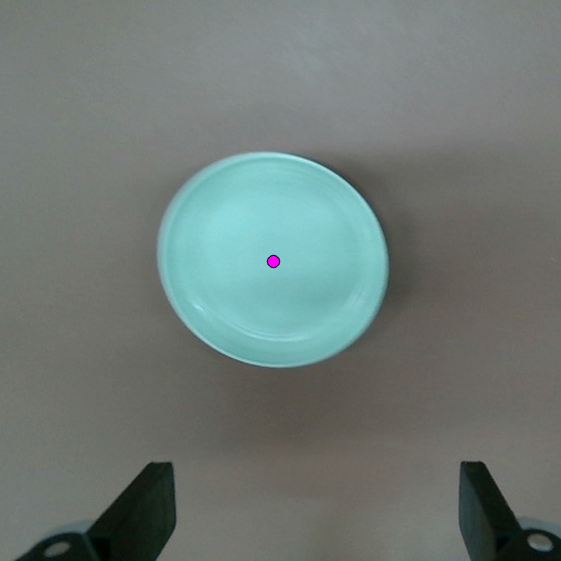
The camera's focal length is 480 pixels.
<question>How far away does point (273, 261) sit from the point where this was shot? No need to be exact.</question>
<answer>Around 441 mm</answer>
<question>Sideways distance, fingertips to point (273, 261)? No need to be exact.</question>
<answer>Left by 59 mm</answer>
